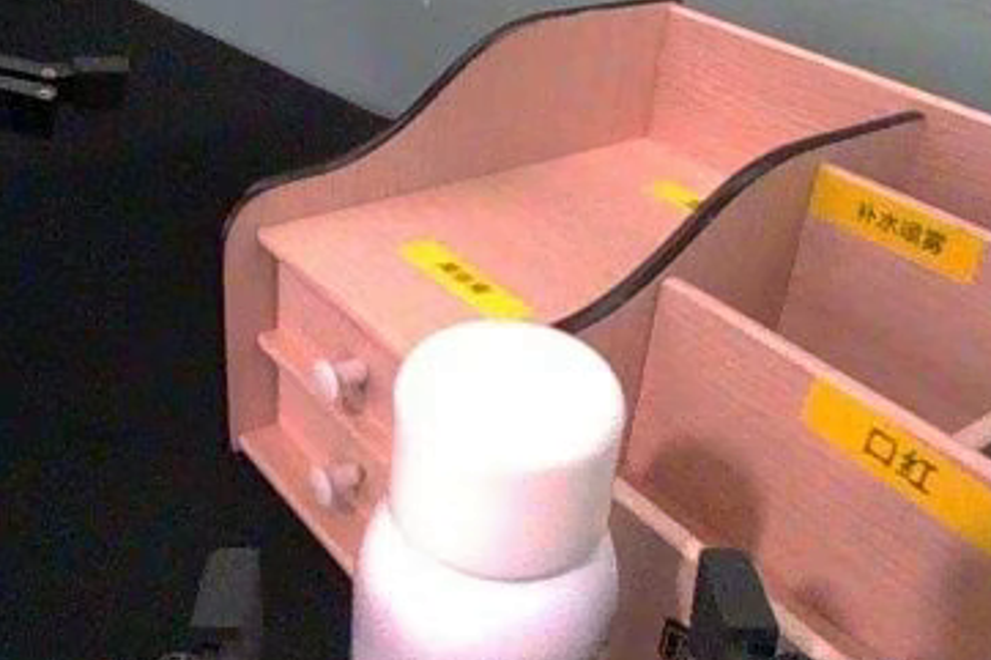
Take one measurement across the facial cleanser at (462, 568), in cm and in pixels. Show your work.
True size ≈ 4.1 cm
Edge pixels: (360, 564), (617, 576)
Size in the image = √((617 - 360)² + (576 - 564)²) = 257 px
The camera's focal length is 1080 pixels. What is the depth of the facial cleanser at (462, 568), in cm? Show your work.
Distance = focal length × true size / size in the image = 1080 × 4.1 / 257 = 17.2 cm
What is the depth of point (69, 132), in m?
0.601
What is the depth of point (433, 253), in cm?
32.7
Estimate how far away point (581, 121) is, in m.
0.401
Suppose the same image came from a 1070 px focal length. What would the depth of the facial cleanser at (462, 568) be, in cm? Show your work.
Distance = focal length × true size / size in the image = 1070 × 4.1 / 257 = 17.1 cm
